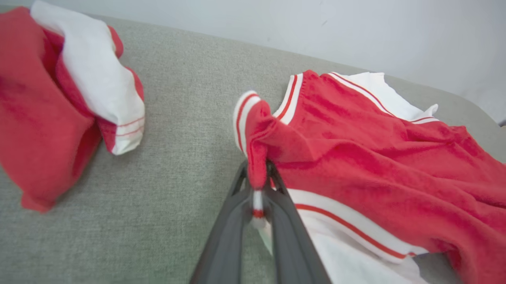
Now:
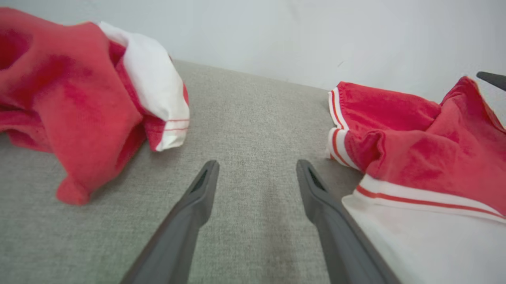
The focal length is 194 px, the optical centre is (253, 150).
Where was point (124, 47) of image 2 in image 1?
[63, 38]
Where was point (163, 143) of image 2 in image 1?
[117, 148]
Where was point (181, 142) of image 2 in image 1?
[137, 143]
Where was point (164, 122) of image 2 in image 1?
[115, 126]
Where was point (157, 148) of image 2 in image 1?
[113, 151]
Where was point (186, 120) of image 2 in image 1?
[140, 119]
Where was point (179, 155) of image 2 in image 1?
[141, 148]
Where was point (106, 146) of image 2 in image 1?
[57, 161]
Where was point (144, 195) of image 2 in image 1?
[108, 194]
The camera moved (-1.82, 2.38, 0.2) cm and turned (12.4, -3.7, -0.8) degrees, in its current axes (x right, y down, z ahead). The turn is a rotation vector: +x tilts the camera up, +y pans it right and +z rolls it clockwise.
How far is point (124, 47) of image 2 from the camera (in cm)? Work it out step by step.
Match in image 1: (63, 38)
Lens distortion: too large to triangulate
Depth ≈ 11.6 cm
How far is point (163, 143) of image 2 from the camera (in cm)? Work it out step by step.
Match in image 1: (117, 148)
Lens distortion: small
Without the rotation = (117, 148) rotated by (-12.4, 3.7, 0.8) degrees = (132, 188)
Shift in y = 188 - 143 = 45 px
Pixels from centre = 188 - 150 = 38 px
Depth = (focal length · move down - pixels from centre · move ahead) / shift = (194 · 2.38 - 38 · 0.2) / 45 = (461.72 - 7.6) / 45 = 454.12 / 45 = 10.1 cm
